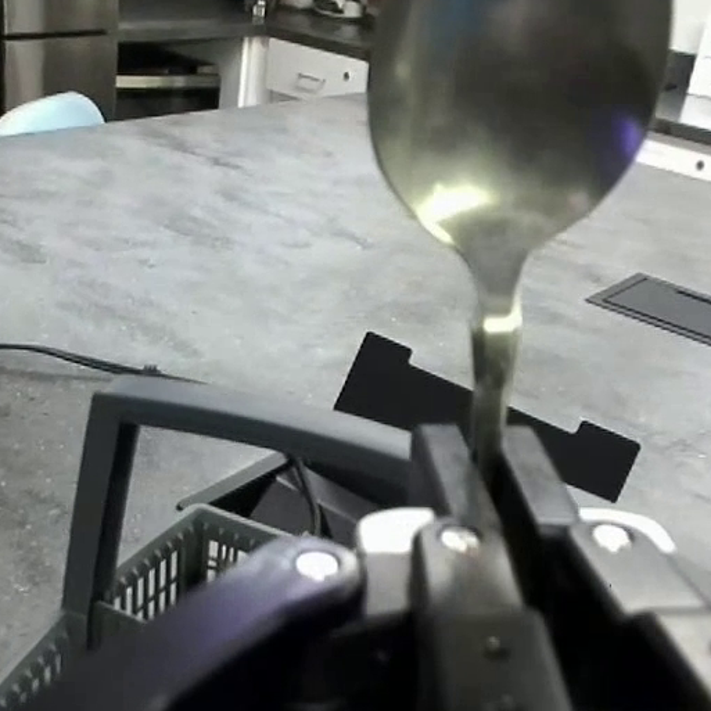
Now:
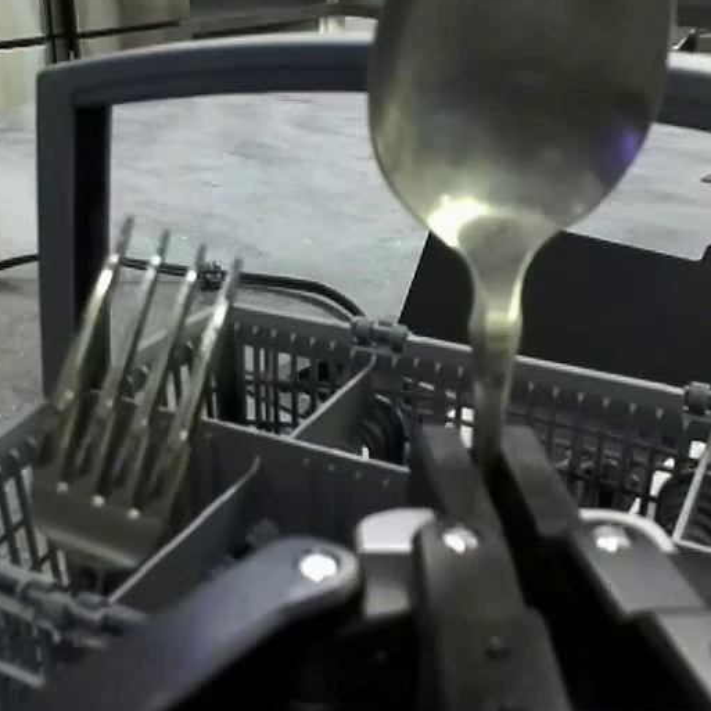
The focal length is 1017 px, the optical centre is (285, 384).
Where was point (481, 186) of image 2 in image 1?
moved
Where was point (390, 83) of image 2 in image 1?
moved
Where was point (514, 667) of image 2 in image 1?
on the gripper
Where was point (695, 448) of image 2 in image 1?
hidden
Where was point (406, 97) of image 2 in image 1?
moved
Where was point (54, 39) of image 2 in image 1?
out of view
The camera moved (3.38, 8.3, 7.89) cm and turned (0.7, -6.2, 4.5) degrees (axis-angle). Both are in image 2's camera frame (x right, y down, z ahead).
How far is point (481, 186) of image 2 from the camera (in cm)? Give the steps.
In image 1: it moved, so can't triangulate
Depth by eye ~ 14.6 cm
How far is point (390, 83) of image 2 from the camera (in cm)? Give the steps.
In image 1: it moved, so can't triangulate
Depth by eye ~ 14.5 cm
